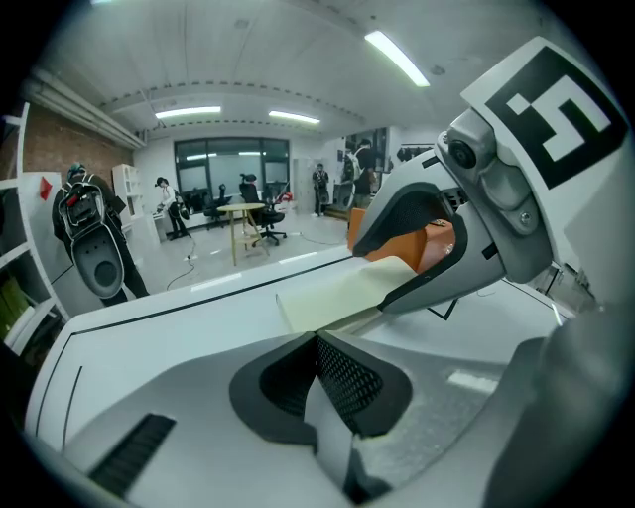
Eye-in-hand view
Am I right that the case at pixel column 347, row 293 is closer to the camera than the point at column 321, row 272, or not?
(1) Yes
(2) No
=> (1) Yes
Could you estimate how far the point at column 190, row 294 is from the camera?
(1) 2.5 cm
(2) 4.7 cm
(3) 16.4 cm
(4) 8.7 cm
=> (3) 16.4 cm
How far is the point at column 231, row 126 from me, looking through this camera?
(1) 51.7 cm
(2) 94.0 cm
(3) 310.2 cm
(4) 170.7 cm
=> (3) 310.2 cm
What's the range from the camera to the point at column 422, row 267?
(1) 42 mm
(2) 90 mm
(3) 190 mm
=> (3) 190 mm
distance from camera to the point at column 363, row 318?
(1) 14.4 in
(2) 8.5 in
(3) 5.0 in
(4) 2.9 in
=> (3) 5.0 in
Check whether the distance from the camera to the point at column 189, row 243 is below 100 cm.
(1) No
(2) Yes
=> (1) No
